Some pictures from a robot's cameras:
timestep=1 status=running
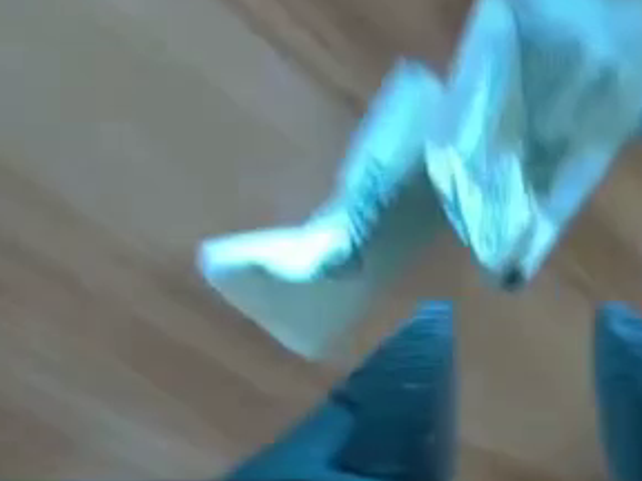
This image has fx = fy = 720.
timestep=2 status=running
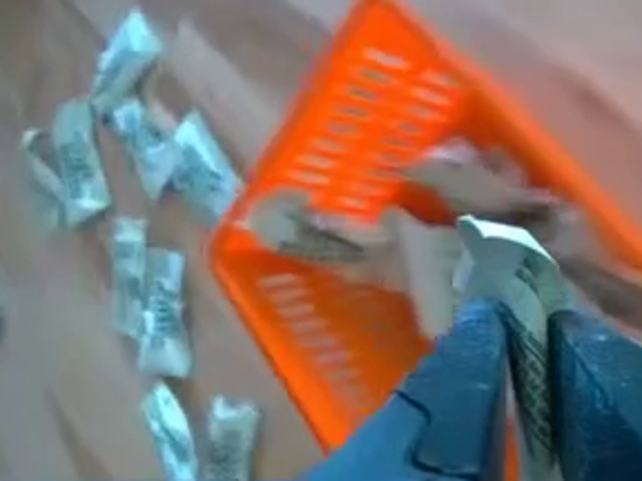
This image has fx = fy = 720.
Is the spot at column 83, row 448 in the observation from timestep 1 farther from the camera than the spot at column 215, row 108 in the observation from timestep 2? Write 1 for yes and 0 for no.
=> 0
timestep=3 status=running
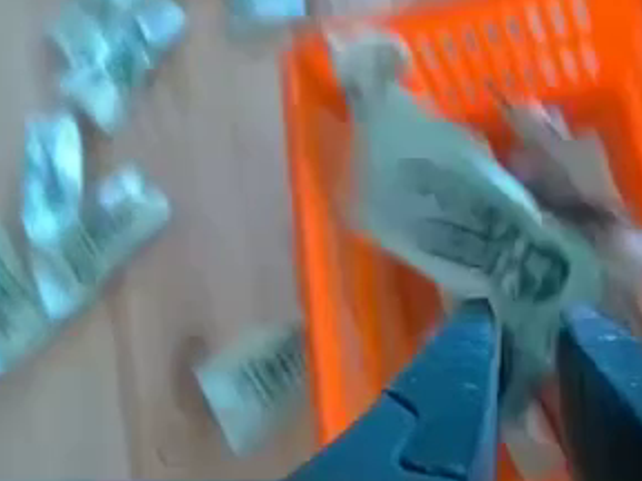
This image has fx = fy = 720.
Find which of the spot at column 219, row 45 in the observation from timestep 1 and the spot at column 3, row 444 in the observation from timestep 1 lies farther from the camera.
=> spot at column 3, row 444 in the observation from timestep 1
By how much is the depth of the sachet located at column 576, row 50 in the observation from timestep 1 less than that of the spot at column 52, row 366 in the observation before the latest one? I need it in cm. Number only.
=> 36.0
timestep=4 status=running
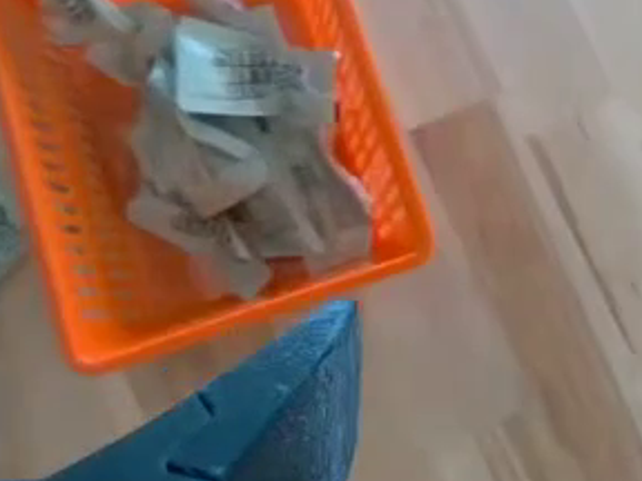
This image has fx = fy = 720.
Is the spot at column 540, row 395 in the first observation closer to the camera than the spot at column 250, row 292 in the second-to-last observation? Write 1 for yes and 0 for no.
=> 1
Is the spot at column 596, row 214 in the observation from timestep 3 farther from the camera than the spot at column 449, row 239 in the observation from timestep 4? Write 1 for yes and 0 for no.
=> 0
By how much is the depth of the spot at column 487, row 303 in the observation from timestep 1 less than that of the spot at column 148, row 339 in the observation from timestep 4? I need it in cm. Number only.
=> 7.7
